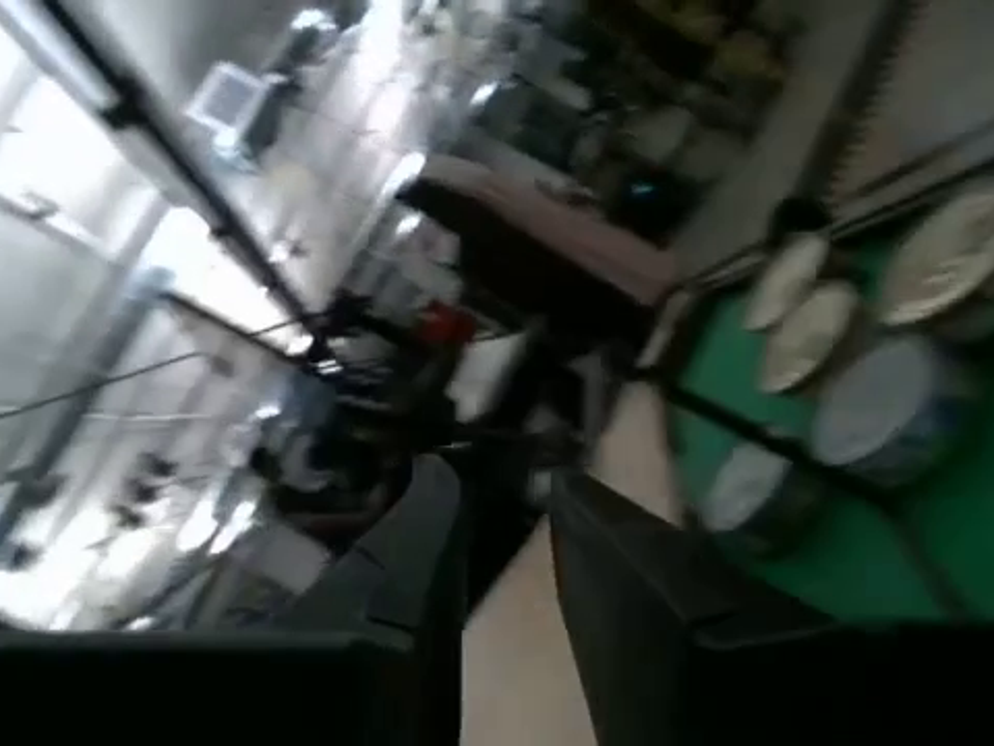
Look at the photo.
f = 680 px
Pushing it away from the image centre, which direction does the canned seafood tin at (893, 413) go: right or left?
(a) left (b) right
(b) right

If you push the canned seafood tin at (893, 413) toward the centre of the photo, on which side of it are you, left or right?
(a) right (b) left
(a) right

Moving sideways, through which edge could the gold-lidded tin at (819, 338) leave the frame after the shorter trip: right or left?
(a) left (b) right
(b) right

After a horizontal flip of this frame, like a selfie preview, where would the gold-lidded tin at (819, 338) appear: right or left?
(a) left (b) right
(a) left

